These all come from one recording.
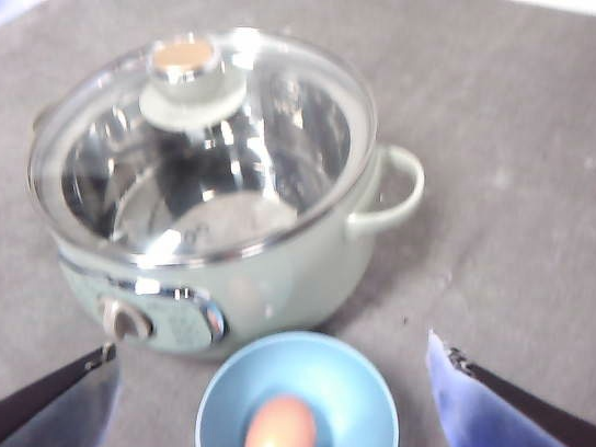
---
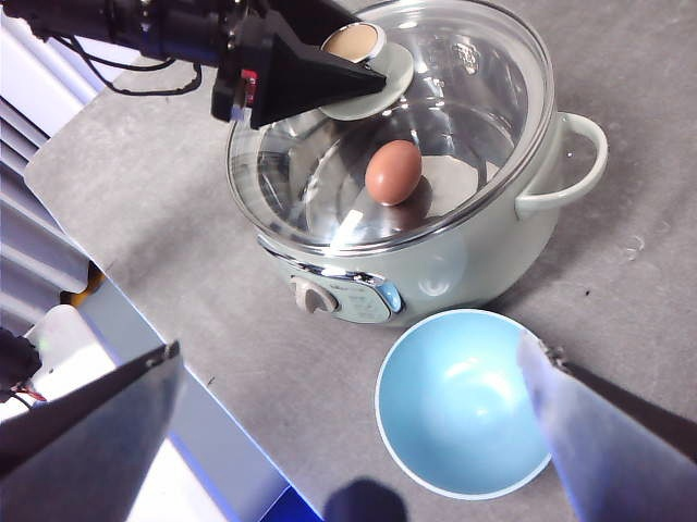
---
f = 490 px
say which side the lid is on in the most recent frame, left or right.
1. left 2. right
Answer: 2.
